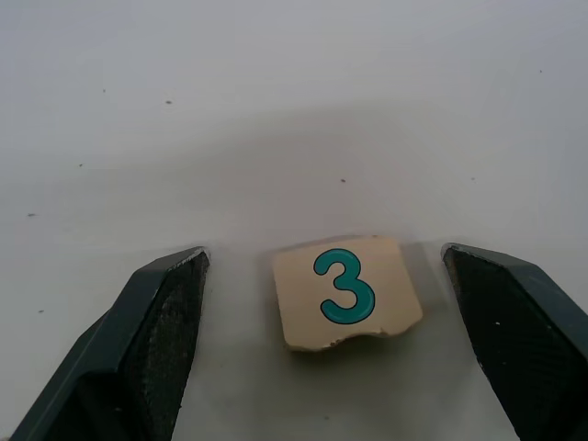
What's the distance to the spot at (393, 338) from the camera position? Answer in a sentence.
The range from the camera to the spot at (393, 338) is 9.3 cm.
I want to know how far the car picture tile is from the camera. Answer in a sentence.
I don't see a car picture tile.
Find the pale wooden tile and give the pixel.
(346, 291)
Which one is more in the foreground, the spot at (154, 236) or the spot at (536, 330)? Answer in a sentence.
Comparing how far the spot at (154, 236) and the spot at (536, 330) are from the camera, the nearer is the spot at (536, 330).
